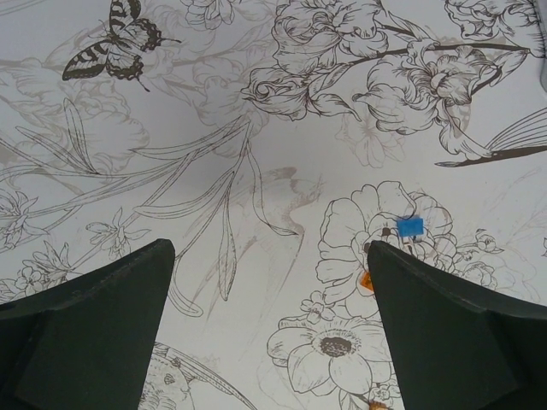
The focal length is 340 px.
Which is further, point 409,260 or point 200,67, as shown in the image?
point 200,67

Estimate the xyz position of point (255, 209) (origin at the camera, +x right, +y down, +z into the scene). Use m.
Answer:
(-0.013, 0.003, 0.251)

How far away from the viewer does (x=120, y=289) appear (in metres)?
0.100

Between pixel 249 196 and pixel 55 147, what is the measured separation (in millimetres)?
151

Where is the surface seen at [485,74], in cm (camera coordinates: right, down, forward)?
(16.8, -10.4, 26.2)

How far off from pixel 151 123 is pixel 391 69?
0.625 ft

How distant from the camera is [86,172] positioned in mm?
250

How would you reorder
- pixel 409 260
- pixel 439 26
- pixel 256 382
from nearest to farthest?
pixel 409 260, pixel 256 382, pixel 439 26

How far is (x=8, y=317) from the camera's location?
0.208 feet

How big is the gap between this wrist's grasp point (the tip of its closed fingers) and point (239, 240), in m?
0.102

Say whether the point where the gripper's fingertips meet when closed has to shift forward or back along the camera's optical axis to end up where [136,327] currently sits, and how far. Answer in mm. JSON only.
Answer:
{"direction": "back", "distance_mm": 39}

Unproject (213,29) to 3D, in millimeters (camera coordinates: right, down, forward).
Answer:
(-47, -138, 259)

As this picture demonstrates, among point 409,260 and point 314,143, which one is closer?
point 409,260

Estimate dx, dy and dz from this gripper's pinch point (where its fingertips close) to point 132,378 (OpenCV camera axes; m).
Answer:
(-0.040, 0.039, -0.041)

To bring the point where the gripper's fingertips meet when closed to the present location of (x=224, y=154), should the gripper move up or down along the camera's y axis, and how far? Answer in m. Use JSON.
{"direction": "up", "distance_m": 0.057}

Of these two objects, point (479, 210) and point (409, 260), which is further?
point (479, 210)

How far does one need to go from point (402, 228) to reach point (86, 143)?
247 mm

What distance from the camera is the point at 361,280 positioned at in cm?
25.0

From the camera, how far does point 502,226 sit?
255mm

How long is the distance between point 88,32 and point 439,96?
0.911 ft

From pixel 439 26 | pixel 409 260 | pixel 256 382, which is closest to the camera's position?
pixel 409 260

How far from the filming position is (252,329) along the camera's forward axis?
0.807ft

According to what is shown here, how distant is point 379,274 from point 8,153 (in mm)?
277

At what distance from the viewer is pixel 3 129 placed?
25.0 centimetres

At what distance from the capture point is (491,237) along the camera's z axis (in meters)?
0.255

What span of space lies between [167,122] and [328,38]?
0.141 metres

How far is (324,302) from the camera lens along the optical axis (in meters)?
0.248
